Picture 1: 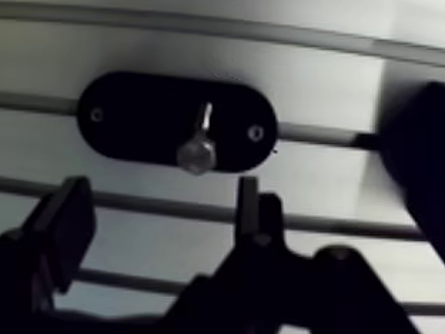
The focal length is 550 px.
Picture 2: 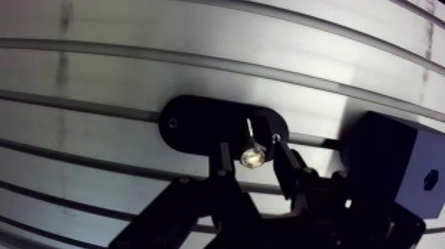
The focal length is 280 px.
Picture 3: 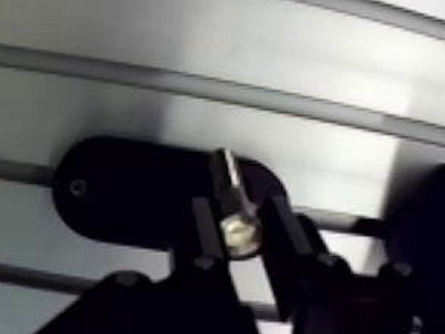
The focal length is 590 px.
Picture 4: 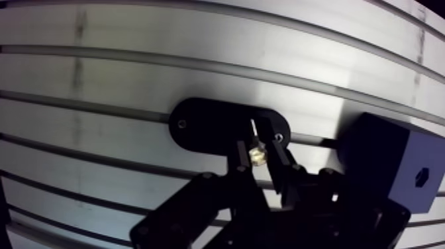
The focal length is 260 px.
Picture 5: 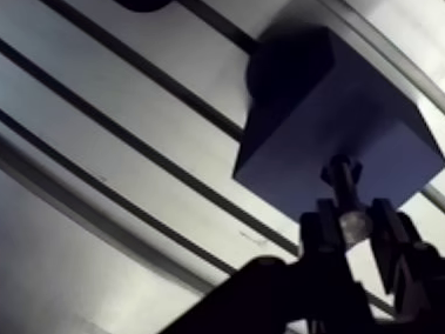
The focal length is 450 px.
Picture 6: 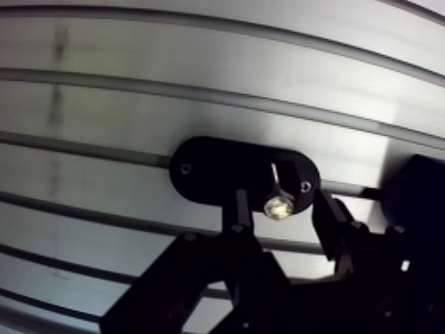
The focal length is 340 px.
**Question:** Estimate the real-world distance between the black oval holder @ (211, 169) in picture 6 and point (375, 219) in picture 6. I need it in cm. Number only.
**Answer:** 13.5

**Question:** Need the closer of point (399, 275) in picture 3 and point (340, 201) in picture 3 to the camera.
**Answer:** point (399, 275) in picture 3

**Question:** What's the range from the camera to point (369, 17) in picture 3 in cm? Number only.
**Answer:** 26.1

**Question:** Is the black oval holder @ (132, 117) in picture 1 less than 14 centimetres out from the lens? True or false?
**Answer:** false

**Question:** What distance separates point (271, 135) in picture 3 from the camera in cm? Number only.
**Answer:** 26.2

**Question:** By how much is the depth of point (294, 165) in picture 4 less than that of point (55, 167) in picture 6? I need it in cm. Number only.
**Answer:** 9.3

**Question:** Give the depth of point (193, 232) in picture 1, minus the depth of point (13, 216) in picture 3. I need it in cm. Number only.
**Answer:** 5.2

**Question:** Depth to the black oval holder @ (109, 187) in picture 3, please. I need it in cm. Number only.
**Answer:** 24.4

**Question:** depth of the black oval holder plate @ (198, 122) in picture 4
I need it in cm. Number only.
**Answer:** 20.7

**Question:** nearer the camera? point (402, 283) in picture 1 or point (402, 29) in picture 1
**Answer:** point (402, 29) in picture 1

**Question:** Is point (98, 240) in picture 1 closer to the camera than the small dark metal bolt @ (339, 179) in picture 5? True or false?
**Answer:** false

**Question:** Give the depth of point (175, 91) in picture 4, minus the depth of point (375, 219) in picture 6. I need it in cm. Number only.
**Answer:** -3.6

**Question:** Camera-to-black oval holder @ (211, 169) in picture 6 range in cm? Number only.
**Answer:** 22.6

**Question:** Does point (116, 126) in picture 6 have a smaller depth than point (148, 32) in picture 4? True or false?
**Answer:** false

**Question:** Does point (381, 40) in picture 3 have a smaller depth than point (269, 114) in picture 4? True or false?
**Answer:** false

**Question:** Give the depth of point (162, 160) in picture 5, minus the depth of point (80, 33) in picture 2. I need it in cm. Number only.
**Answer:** 11.3

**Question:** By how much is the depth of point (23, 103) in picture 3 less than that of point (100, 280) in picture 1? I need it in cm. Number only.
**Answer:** 7.8

